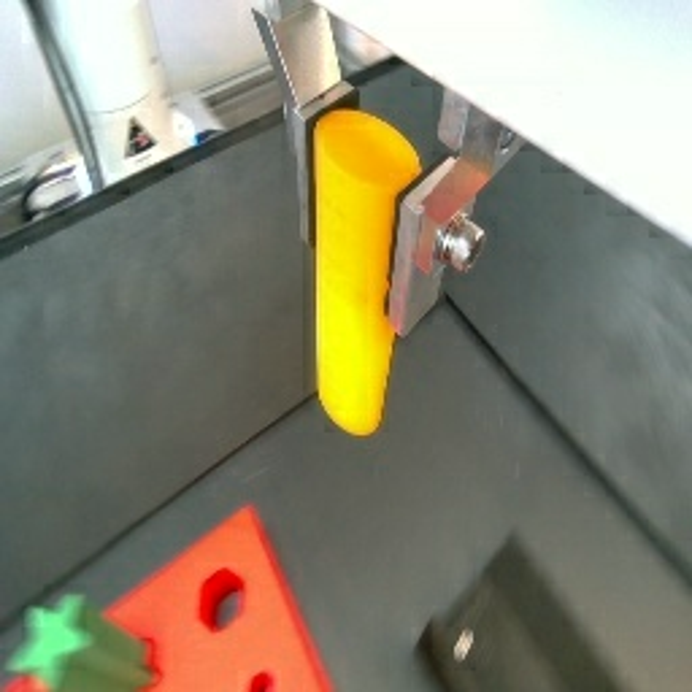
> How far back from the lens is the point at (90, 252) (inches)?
Depth: 14.5 inches.
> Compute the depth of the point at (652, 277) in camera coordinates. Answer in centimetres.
Its depth is about 39.9 centimetres.
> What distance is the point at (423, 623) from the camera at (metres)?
It's 0.360 metres away.
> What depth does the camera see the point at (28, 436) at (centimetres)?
35.9 centimetres.
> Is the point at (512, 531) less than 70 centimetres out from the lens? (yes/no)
yes
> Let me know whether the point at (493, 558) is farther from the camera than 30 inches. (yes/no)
no
